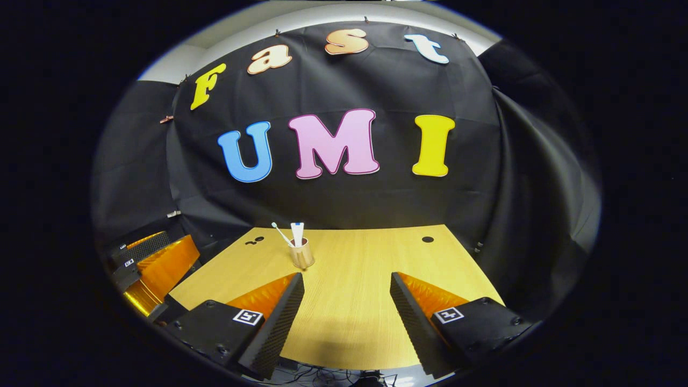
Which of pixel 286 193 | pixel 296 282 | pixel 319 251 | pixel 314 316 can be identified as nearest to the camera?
pixel 296 282

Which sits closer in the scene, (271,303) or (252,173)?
(271,303)

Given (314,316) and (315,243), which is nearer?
(314,316)

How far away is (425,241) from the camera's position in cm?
68.8

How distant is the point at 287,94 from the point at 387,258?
34.47 inches

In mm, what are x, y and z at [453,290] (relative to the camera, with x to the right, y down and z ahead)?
(327, 314, 370)

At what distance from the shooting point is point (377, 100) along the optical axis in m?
0.587

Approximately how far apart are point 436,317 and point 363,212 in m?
0.746

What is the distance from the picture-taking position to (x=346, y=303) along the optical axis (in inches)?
15.89

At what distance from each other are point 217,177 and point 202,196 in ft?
0.622

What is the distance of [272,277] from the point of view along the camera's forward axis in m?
0.534

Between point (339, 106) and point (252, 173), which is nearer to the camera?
point (339, 106)

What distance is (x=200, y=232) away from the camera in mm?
756

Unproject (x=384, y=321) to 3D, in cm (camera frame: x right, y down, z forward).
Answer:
(10.0, 35.3, 32.3)

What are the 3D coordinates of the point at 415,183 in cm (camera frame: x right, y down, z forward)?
(31.3, -7.4, 71.6)

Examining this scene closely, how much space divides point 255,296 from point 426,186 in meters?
0.768

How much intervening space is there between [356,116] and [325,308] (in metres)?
0.766

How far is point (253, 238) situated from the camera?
2.785 feet

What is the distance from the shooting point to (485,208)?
27.45 inches

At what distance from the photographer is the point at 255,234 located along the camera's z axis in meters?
0.901

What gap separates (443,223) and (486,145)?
0.503 meters

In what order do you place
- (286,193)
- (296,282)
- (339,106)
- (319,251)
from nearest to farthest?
(296,282), (339,106), (319,251), (286,193)

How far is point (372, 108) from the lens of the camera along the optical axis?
604mm
